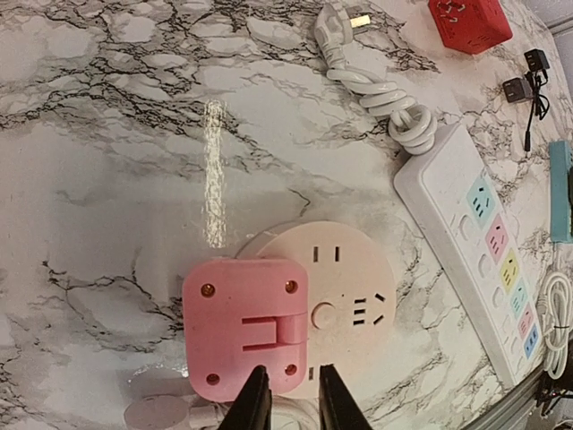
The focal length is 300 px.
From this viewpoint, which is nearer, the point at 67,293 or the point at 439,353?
the point at 67,293

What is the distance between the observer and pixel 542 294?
1.037 feet

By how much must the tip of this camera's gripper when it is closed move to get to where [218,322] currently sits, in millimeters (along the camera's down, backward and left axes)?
(-12, -24, 31)

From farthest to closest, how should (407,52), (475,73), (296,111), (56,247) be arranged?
(475,73) → (407,52) → (296,111) → (56,247)

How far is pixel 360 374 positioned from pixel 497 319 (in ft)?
0.515

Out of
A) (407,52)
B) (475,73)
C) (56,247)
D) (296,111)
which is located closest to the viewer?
(56,247)

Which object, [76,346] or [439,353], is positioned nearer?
[76,346]

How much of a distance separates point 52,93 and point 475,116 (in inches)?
14.02

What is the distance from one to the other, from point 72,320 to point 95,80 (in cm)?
13.5

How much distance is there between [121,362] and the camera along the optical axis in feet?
0.452

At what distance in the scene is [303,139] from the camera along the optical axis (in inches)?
7.23

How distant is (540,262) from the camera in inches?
12.58

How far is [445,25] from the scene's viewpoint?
0.777 ft

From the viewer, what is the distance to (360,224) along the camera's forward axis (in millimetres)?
198

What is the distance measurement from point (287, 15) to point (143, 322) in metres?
0.219

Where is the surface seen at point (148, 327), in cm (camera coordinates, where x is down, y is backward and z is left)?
(5.8, -14.5, 7.9)

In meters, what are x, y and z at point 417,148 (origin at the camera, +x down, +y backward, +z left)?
(-0.051, -0.197, -0.089)

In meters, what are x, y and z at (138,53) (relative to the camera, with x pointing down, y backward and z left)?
(-0.099, -0.144, 0.091)

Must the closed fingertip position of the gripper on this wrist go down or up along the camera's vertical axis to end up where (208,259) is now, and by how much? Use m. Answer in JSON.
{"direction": "up", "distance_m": 0.032}

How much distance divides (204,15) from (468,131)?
0.252 m

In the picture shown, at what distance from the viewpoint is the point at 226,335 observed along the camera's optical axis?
0.386ft

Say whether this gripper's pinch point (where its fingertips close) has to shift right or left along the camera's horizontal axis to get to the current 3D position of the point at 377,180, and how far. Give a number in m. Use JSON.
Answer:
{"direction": "right", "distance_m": 0.058}

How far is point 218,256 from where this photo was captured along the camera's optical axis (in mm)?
162

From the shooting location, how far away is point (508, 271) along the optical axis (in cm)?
22.8

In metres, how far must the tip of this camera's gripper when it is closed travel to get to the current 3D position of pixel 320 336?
0.061

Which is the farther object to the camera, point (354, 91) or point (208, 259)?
point (354, 91)

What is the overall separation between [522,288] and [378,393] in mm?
183
